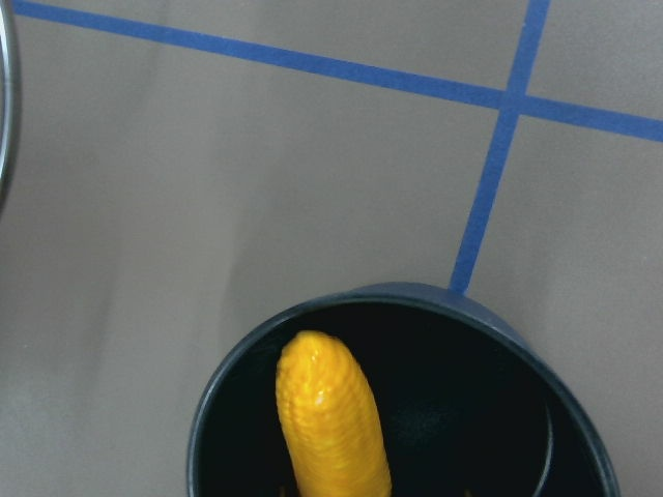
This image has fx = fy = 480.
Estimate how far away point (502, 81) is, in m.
0.252
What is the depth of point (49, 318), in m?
0.338
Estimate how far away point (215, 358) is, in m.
0.305
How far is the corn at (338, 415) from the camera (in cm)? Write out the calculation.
True span: about 4.6 cm
Opposite edges: (281, 426), (376, 408)
Span in pixels = sqrt((376 - 281)^2 + (426 - 408)^2) = 97 px
Distance from the camera = focal length * true span / span in pixels = 480 * 4.6 / 97 = 22.8 cm
